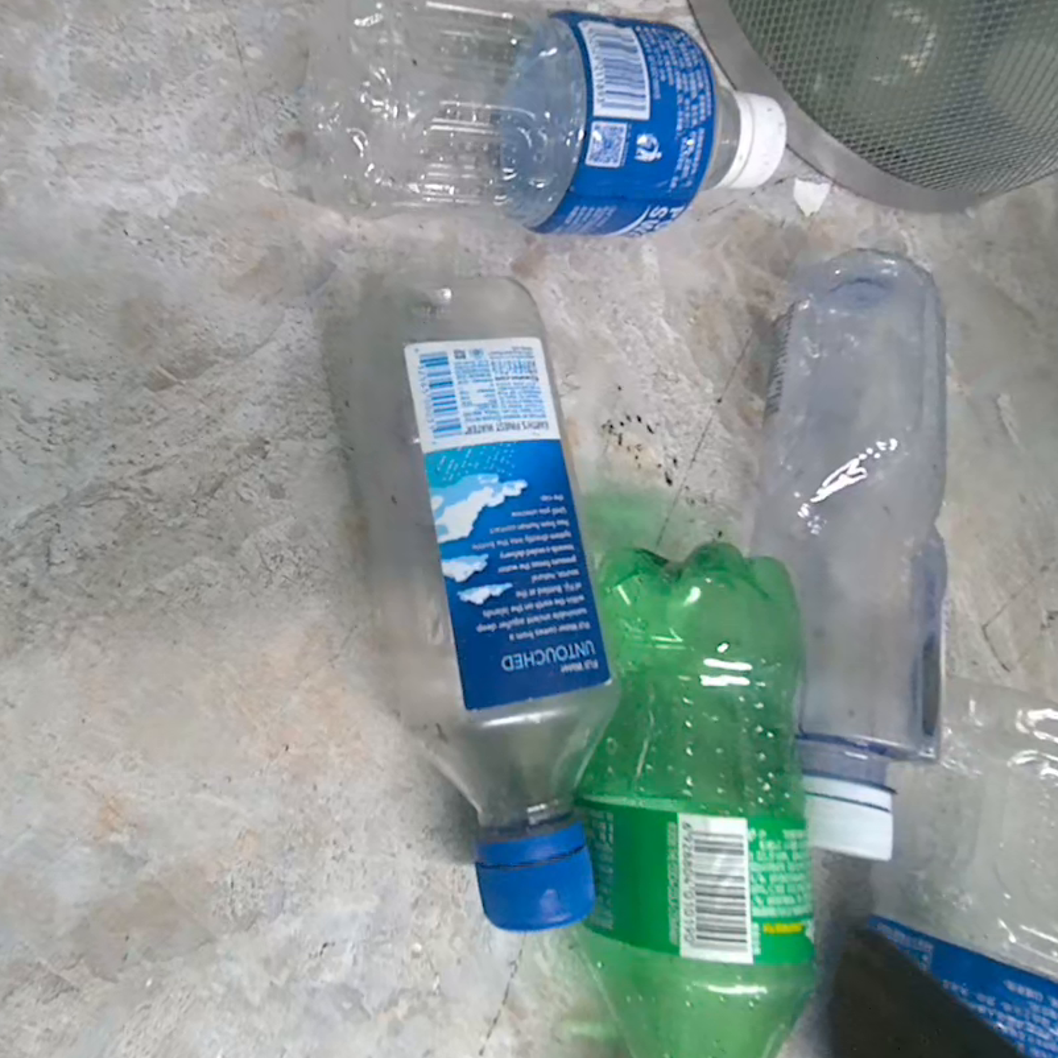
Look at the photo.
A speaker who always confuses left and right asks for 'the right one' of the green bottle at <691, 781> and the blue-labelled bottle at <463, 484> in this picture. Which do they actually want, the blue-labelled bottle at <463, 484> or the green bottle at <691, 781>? the blue-labelled bottle
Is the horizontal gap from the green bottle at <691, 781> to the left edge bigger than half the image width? yes
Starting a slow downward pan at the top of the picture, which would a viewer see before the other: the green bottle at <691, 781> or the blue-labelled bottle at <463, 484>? the blue-labelled bottle
